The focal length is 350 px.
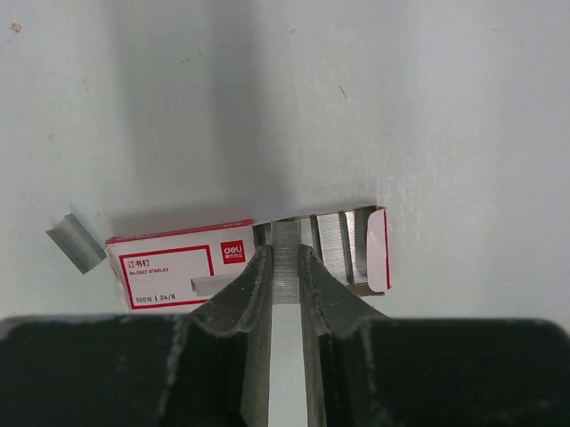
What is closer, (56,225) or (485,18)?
(485,18)

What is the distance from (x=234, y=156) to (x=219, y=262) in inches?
1.96

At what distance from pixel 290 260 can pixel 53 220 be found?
11.9 centimetres

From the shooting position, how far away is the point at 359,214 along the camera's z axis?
16.2 centimetres

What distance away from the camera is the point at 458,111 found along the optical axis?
0.154m

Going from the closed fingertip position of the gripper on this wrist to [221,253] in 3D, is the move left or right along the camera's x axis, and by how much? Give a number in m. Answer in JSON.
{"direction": "left", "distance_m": 0.030}

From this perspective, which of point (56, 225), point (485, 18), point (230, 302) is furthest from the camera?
point (56, 225)

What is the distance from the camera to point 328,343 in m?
0.043

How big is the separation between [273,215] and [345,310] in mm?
90

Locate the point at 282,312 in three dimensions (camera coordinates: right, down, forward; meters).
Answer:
(-0.003, 0.048, 0.174)

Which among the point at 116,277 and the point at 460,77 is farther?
the point at 116,277

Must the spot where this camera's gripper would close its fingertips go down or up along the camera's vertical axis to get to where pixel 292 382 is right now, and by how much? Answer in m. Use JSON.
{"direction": "down", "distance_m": 0.070}

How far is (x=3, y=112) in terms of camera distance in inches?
6.34

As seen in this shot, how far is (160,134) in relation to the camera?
160 millimetres

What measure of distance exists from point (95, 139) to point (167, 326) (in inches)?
6.18

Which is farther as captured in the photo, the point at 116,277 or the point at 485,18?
the point at 116,277

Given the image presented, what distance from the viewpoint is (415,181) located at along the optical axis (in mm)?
160

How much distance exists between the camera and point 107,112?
0.159m

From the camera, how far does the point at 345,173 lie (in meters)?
0.160

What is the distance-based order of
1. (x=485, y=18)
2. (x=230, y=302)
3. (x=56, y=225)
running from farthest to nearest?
(x=56, y=225), (x=485, y=18), (x=230, y=302)

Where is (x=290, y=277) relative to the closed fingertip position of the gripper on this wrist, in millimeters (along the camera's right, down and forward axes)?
(2, 9, 1)

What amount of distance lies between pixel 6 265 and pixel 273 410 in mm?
157

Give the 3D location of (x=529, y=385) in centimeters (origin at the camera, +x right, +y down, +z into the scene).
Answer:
(2.1, 1.5, 3.0)

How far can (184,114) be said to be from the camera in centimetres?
15.8

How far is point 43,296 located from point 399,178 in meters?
0.187

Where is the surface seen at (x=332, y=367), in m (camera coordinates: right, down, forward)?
(0.006, 0.022, 0.051)

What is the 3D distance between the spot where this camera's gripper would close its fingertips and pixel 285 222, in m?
0.019
